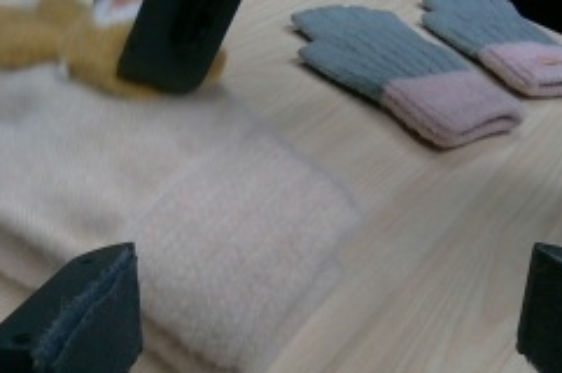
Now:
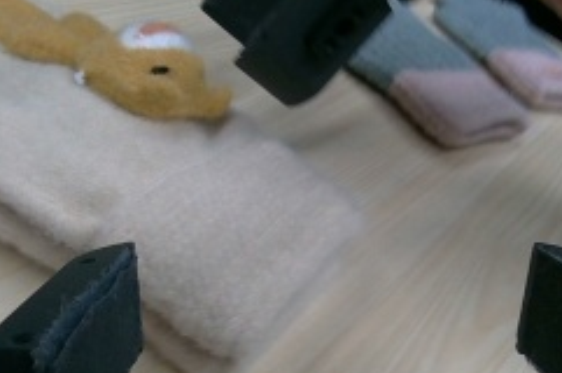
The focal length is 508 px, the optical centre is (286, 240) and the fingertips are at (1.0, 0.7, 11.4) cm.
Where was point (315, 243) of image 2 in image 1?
[314, 250]
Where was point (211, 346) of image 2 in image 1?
[217, 359]
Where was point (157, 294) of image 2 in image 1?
[164, 316]
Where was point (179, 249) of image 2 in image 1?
[182, 271]
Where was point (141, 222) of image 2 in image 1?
[144, 245]
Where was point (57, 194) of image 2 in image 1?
[62, 222]
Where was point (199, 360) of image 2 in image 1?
out of view
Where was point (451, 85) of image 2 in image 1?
[442, 87]
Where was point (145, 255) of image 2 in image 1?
[149, 278]
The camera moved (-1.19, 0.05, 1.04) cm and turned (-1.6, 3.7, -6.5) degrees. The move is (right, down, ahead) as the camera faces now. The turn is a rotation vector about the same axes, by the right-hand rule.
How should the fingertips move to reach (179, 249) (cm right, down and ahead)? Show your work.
Same point in image 1: (182, 271)
Lens distortion: small
Without the rotation = (182, 271) rotated by (1.6, -3.7, 6.5) degrees = (145, 243)
Parallax in x = 145 − 179 = -34 px
Pixels from centre = 145 − 286 = -141 px
Depth = (focal length × move right − pixels from centre × move ahead) / parallax = (508 × (-1.19) − (-141) × 1.04) / (-34) = (-604.52 − (-146.64)) / (-34) = -457.88 / (-34) = 13.5 cm
Right of the camera = (x − centre x) × depth / focal length = (179 − 286) × 13.5 / 508 = -2.8 cm
Down from the camera = (y − centre y) × depth / focal length = (249 − 240) × 13.5 / 508 = 0.2 cm
Offset = (right, down, depth) − fingertips = (-2.8, 0.2, 13.5) − (1.0, 0.7, 11.4) = (-3.8, -0.5, 2.1) cm
Between the fingers? no
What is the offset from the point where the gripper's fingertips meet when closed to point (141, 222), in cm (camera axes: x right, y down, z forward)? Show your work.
Same point in image 1: (144, 245)
Lens distortion: small
Without the rotation = (144, 245) rotated by (1.6, -3.7, 6.5) degrees = (109, 212)
Parallax in x = 109 − 141 = -32 px
Pixels from centre = 109 − 286 = -177 px
Depth = (focal length × move right − pixels from centre × move ahead) / parallax = (508 × (-1.19) − (-177) × 1.04) / (-32) = (-604.52 − (-184.08)) / (-32) = -420.44 / (-32) = 13.1 cm
Right of the camera = (x − centre x) × depth / focal length = (141 − 286) × 13.1 / 508 = -3.7 cm
Down from the camera = (y − centre y) × depth / focal length = (222 − 240) × 13.1 / 508 = -0.5 cm
Offset = (right, down, depth) − fingertips = (-3.7, -0.5, 13.1) − (1.0, 0.7, 11.4) = (-4.7, -1.2, 1.7) cm
Between the fingers? no
